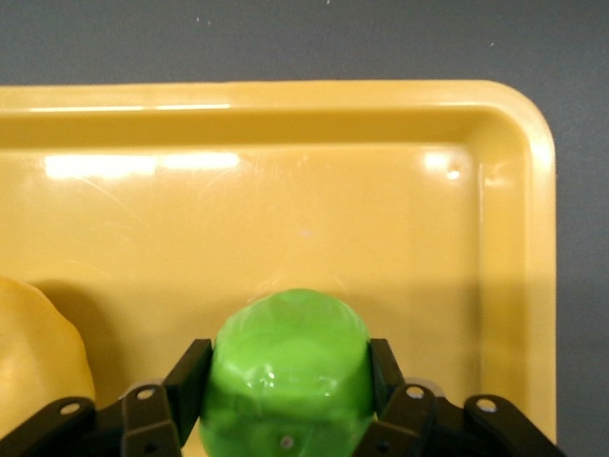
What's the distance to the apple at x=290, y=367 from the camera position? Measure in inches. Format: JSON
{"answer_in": 5.1}
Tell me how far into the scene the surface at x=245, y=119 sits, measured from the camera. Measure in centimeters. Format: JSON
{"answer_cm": 17.5}
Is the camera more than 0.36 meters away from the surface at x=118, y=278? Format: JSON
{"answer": false}
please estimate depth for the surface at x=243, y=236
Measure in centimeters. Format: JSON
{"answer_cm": 19.9}
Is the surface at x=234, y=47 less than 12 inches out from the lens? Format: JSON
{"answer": true}
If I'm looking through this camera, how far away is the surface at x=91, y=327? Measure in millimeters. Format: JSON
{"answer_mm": 199}
